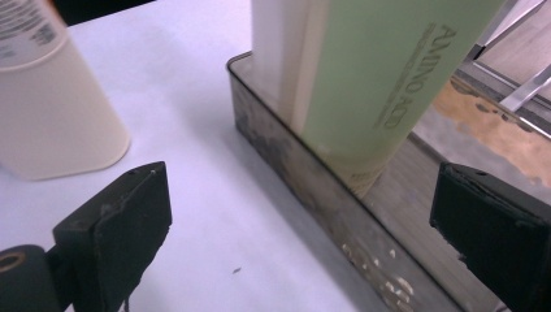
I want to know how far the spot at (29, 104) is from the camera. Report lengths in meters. 0.178 meters
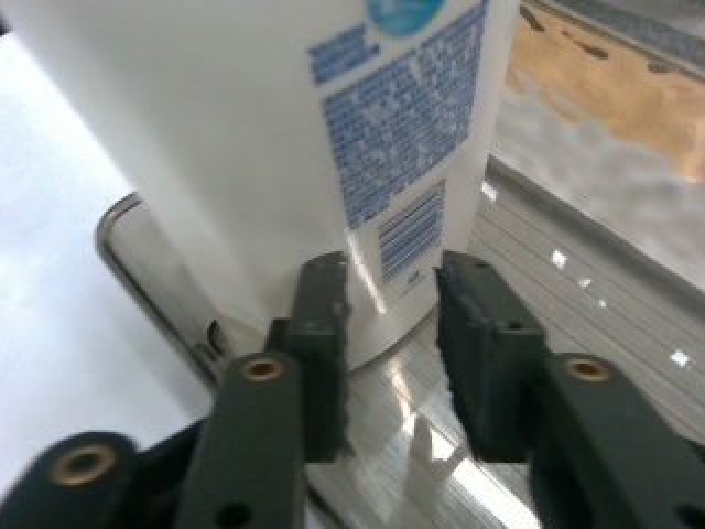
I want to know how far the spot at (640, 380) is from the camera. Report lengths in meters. 0.167 meters
